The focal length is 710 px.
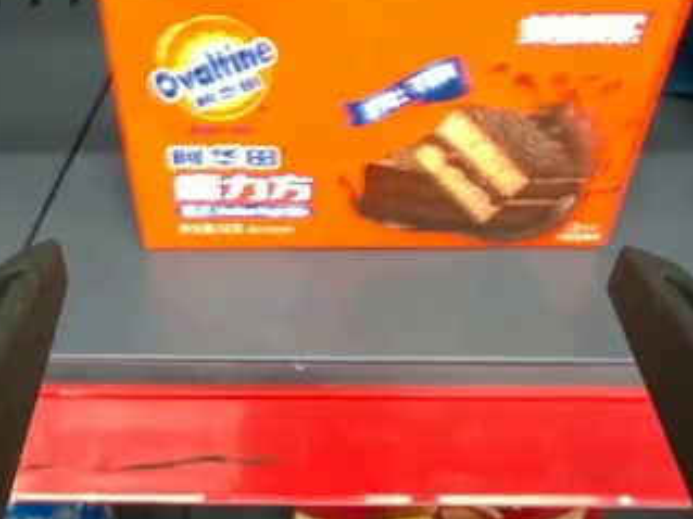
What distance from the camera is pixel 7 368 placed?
0.304 feet

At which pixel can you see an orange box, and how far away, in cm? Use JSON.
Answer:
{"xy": [396, 94], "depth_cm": 24.7}

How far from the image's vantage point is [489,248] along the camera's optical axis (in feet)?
0.948

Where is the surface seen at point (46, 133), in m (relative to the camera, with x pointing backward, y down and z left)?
(-0.347, -0.063, 0.150)

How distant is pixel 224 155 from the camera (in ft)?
0.843

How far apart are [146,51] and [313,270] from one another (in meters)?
0.100

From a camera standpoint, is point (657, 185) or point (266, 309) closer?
point (266, 309)

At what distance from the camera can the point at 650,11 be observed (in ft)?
0.769

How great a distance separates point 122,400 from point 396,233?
0.122 m

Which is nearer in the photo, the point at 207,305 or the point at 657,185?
the point at 207,305

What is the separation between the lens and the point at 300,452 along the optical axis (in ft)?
0.774

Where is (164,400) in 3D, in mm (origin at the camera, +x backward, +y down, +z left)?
(-229, 47, 61)

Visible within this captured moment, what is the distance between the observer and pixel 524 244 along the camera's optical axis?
0.289m

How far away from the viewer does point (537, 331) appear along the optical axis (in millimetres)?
253

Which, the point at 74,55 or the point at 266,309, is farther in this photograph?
the point at 74,55

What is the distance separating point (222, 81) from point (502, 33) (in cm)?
9.3

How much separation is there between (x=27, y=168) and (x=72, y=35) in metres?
0.156

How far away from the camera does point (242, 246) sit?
282 mm
